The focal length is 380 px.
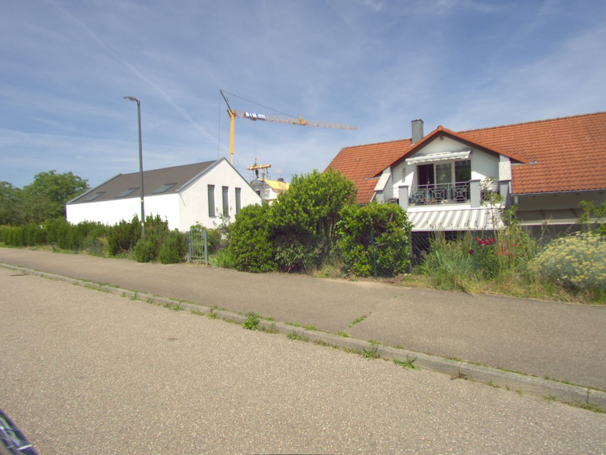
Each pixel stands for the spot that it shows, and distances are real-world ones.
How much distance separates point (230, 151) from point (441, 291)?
4148cm

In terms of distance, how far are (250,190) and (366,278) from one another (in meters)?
24.1

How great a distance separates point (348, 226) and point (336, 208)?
1.19m

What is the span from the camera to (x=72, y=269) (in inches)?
523

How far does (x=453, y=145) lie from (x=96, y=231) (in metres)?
17.9

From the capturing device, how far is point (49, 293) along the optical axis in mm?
9158

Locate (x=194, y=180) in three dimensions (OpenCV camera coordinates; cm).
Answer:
(-751, -317, 2594)

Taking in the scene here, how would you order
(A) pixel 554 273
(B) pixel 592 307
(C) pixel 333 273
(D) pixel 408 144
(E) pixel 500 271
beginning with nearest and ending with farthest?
(B) pixel 592 307, (A) pixel 554 273, (E) pixel 500 271, (C) pixel 333 273, (D) pixel 408 144

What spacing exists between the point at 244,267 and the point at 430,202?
934 centimetres

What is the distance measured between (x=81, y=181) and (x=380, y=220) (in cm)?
5005

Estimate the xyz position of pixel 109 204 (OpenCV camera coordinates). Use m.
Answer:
(-14.35, -1.67, 27.60)

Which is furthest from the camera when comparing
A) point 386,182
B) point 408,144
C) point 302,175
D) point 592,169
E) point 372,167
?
point 408,144

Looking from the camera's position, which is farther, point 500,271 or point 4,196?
point 4,196

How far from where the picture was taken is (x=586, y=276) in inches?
232

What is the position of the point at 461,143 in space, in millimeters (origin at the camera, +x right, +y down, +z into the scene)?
(7018, -3626, 16902)

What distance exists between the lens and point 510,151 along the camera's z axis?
1707cm

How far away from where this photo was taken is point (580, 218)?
39.3 ft

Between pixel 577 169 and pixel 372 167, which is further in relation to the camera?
pixel 372 167

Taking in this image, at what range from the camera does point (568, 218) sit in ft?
44.7

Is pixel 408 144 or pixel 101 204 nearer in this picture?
pixel 408 144

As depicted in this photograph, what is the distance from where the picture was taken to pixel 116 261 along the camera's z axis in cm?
1515

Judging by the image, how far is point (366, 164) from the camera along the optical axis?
20445 millimetres

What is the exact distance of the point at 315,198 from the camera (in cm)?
954
